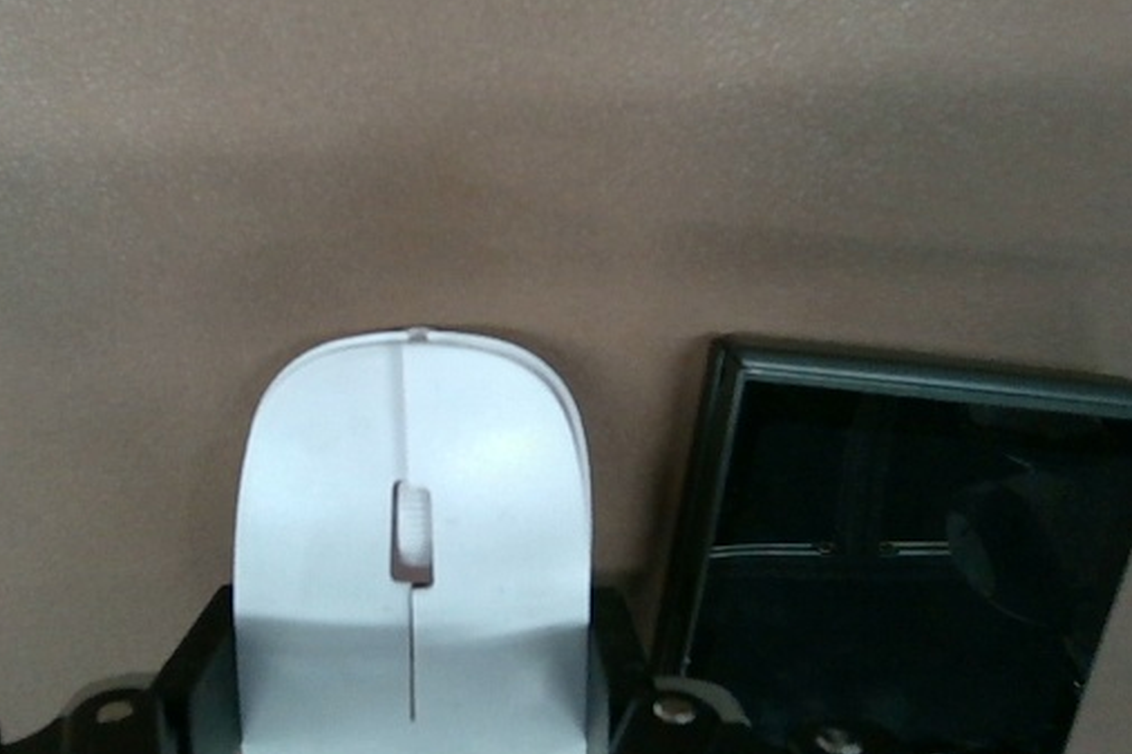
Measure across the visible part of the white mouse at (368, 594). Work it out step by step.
Actual span ≈ 5.7 cm
Endpoints: (236, 594), (587, 594)
Span in the image = 587 − 236 = 351 px
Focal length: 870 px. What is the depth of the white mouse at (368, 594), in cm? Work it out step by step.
Distance = focal length × actual span ÷ span in the image = 870 × 5.7 ÷ 351 = 14.1 cm
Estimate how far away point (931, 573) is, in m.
0.142
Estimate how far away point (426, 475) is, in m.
0.139
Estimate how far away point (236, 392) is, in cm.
14.6
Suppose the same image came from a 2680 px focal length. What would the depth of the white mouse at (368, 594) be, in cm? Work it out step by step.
Distance = focal length × actual span ÷ span in the image = 2680 × 5.7 ÷ 351 = 43.5 cm
